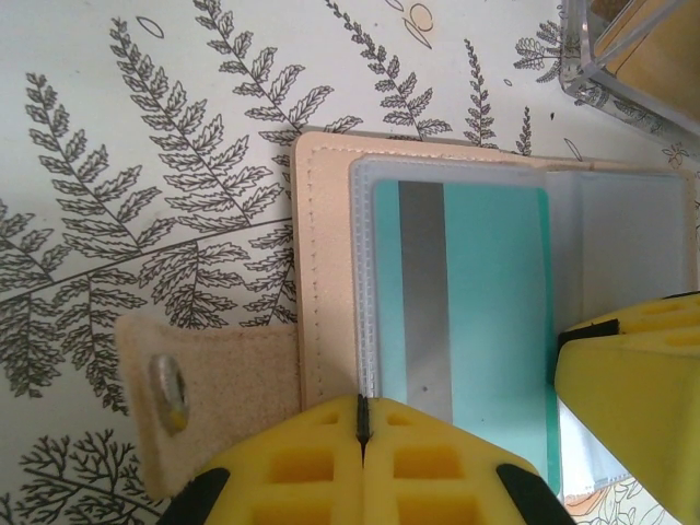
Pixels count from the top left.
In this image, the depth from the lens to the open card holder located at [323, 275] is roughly 0.09 m.
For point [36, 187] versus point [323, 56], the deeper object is point [323, 56].
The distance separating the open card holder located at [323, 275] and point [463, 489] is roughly 0.05 m.
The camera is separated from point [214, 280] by 0.09 m.
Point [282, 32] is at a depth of 0.09 m.
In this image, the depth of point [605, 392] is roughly 0.10 m.
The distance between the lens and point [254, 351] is 0.09 m.
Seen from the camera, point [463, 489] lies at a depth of 0.06 m.
